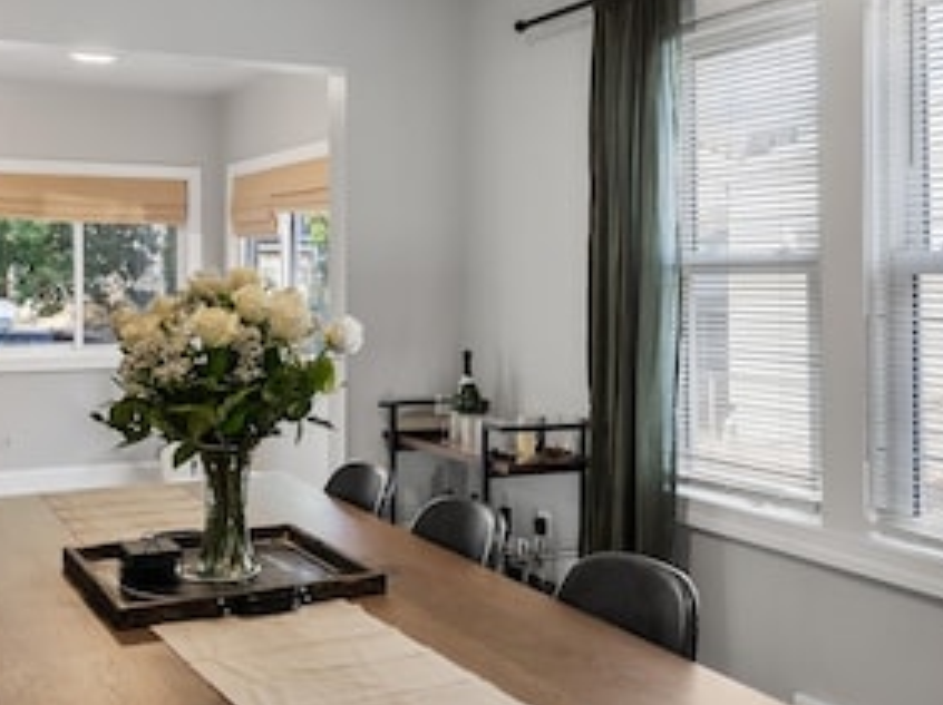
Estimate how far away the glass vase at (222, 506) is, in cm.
221.9
